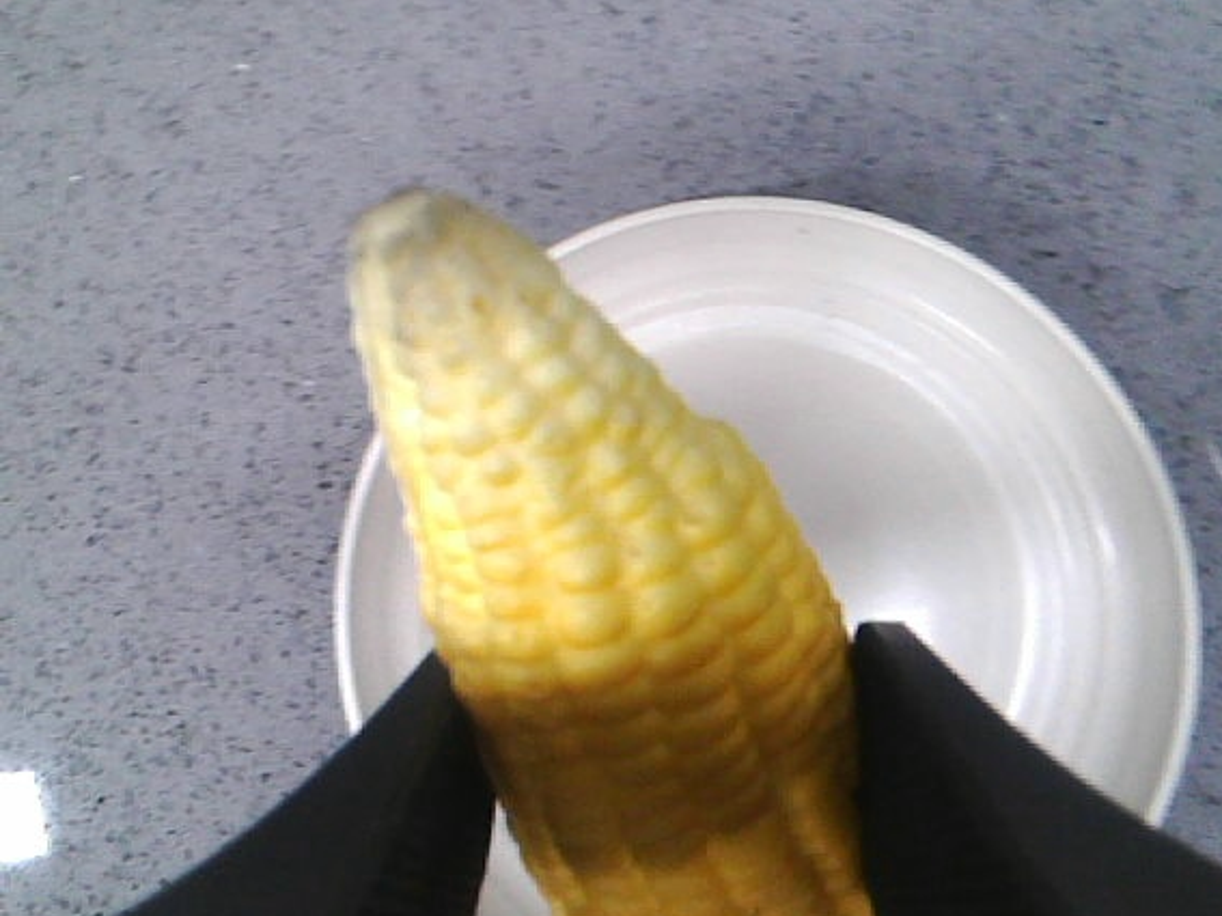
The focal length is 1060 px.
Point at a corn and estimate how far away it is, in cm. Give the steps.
Location: (630, 606)
Edge pixels: (452, 672), (799, 530)
Span in the image = sqrt((799 - 452)^2 + (672 - 530)^2) = 375 px
Physical span: about 3.7 cm
Distance from the camera = focal length * physical span / span in the image = 1060 * 3.7 / 375 = 10.5 cm
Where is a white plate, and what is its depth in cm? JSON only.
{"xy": [975, 483], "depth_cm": 26.2}
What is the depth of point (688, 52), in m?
0.283
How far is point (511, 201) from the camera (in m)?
0.286
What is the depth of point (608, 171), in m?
0.283
